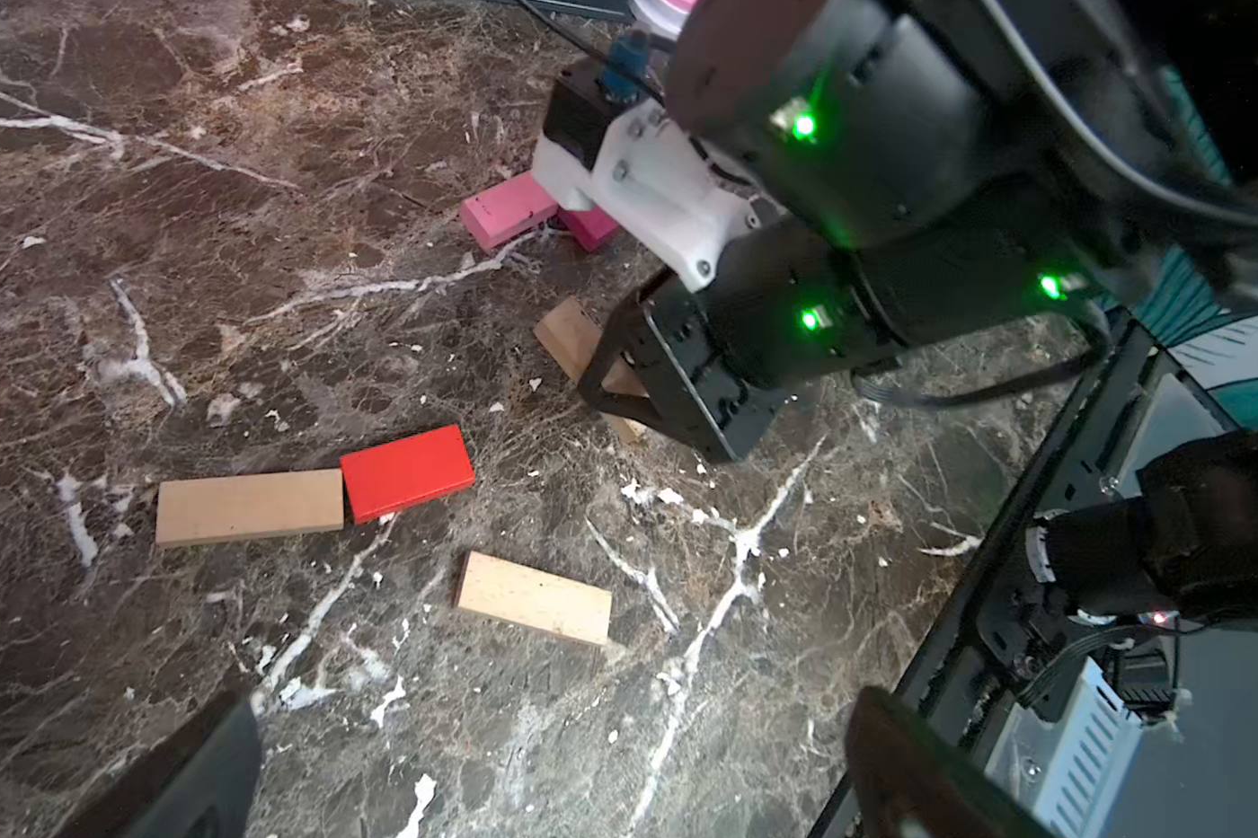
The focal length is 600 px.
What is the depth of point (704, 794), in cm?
29.4
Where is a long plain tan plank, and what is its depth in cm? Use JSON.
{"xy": [250, 507], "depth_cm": 26.9}
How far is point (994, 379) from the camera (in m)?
0.48
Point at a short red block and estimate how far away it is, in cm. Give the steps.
Pixel: (407, 473)
Edge pixels: (345, 492), (467, 451)
Size in pixels = sqrt((467 - 345)**2 + (492 - 451)**2) = 129 px
Physical size ~ 6.1 cm
Distance from the camera = focal length * physical size / size in pixels = 600 * 6.1 / 129 = 28.4 cm
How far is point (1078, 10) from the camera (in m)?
0.11
